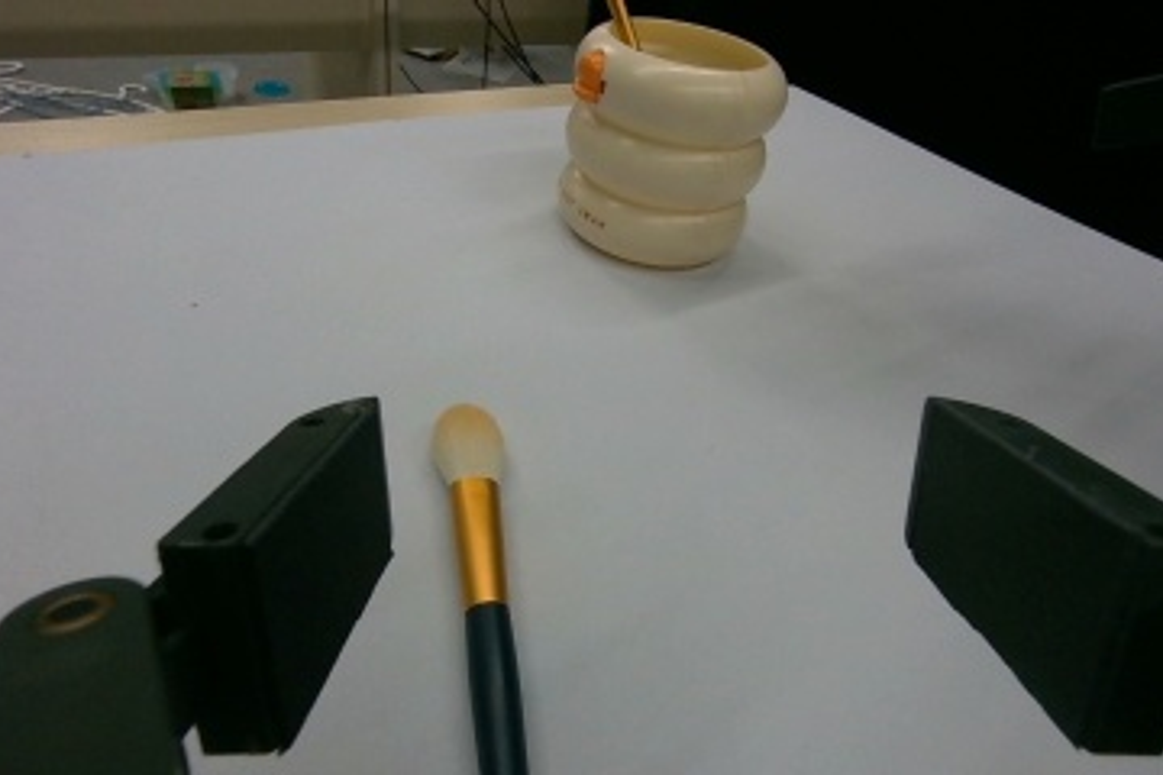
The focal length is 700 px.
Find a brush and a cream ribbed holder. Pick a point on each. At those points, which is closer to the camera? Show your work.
Brush: pixel (466, 440), depth ~ 23.5 cm
Cream ribbed holder: pixel (676, 108), depth ~ 30.4 cm
Depths: 23.5 < 30.4
Closer to the camera: brush
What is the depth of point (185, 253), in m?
0.31
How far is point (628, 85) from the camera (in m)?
0.31
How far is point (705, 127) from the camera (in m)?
0.31
